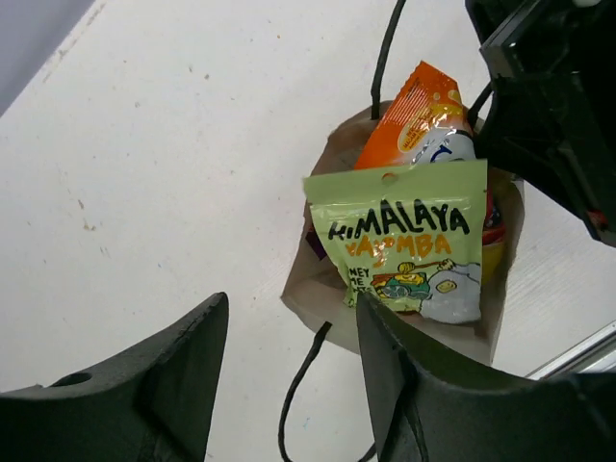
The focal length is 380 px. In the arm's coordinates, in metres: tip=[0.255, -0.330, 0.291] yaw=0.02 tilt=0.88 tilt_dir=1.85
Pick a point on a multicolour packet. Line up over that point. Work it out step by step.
Multicolour packet: at (424, 129)
Spot straight below the gripper: (334, 277)
Offset right in the picture: about 0.050 m
Offset up in the picture: about 0.078 m
Picture right, in the arm's axes = (cos(yaw), sin(yaw)) = (cos(0.02), sin(0.02)) = (1.000, 0.020)
Picture up, in the arm's axes = (-sin(yaw), cos(yaw)) = (-0.020, 1.000)
Move = offset right * picture right + offset up * picture up = 0.050 * (1.000, 0.020) + 0.078 * (-0.020, 1.000) = (0.048, 0.079) m
New position = tip + move = (0.255, -0.330) + (0.048, 0.079) = (0.303, -0.251) m
Length of the move = sqrt(0.048^2 + 0.079^2) = 0.092 m
Lined up before moving (within 0.02 m)? 0.092 >= 0.02, so no
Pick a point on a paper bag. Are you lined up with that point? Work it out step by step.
Paper bag: at (315, 288)
Spot straight below the gripper: (334, 277)
Offset right in the picture: about -0.018 m
Offset up in the picture: about -0.010 m
Picture right, in the arm's axes = (cos(yaw), sin(yaw)) = (cos(0.02), sin(0.02)) = (1.000, 0.020)
Picture up, in the arm's axes = (-sin(yaw), cos(yaw)) = (-0.020, 1.000)
Move = offset right * picture right + offset up * picture up = -0.018 * (1.000, 0.020) + (-0.010) * (-0.020, 1.000) = (-0.018, -0.010) m
New position = tip + move = (0.255, -0.330) + (-0.018, -0.010) = (0.237, -0.340) m
Length of the move = sqrt((-0.018)^2 + (-0.010)^2) = 0.021 m
Lined up (within 0.02 m)? 0.021 >= 0.02, so no
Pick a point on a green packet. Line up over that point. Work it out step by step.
Green packet: at (398, 228)
Spot straight below the gripper: (334, 277)
Offset right in the picture: about 0.037 m
Offset up in the picture: about 0.027 m
Picture right, in the arm's axes = (cos(yaw), sin(yaw)) = (cos(0.02), sin(0.02)) = (1.000, 0.020)
Picture up, in the arm's axes = (-sin(yaw), cos(yaw)) = (-0.020, 1.000)
Move = offset right * picture right + offset up * picture up = 0.037 * (1.000, 0.020) + 0.027 * (-0.020, 1.000) = (0.036, 0.028) m
New position = tip + move = (0.255, -0.330) + (0.036, 0.028) = (0.291, -0.302) m
Length of the move = sqrt(0.036^2 + 0.028^2) = 0.046 m
Lined up before moving (within 0.02 m)? 0.046 >= 0.02, so no
